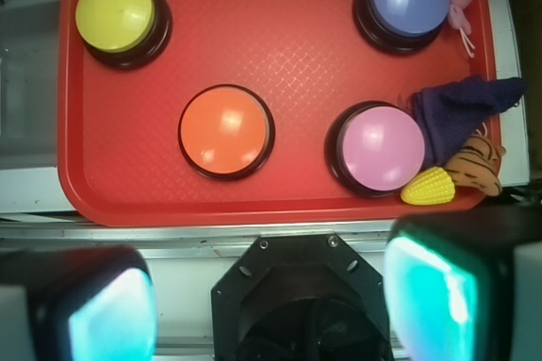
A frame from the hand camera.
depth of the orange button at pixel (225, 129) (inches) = 10.2
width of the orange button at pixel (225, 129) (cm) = 8.0
